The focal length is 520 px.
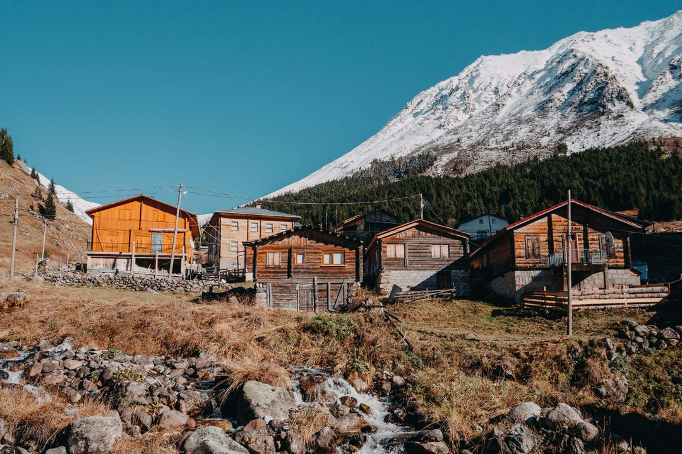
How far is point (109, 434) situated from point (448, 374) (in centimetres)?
1434

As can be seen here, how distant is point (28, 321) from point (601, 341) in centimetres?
2929

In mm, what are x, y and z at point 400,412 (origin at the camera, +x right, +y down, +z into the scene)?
(2380, 7391, 20656)

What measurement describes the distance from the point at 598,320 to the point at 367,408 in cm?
1721

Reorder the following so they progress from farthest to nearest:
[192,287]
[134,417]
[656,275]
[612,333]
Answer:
[656,275]
[192,287]
[612,333]
[134,417]

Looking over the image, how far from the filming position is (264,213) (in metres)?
61.5

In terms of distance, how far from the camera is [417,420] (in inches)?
782

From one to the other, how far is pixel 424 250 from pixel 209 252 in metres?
31.8

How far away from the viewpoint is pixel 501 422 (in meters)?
19.0

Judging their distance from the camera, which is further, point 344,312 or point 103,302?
point 344,312

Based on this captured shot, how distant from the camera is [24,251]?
64.0 metres

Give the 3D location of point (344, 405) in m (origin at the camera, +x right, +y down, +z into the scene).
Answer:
(0.14, 7.22, 20.95)

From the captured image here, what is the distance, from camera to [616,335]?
26.6m

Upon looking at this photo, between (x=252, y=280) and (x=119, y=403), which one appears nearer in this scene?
(x=119, y=403)

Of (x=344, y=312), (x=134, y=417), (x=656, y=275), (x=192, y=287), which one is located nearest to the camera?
(x=134, y=417)

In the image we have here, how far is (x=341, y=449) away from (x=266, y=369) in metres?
5.66

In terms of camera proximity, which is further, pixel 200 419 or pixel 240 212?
pixel 240 212

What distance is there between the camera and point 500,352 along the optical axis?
2522 cm

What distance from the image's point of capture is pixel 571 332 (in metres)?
27.8

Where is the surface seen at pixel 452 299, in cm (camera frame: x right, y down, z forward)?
(853, 558, 3966)

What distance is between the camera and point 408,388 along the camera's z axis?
22328 millimetres

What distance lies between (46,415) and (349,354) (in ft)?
45.2

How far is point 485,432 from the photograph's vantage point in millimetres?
18141
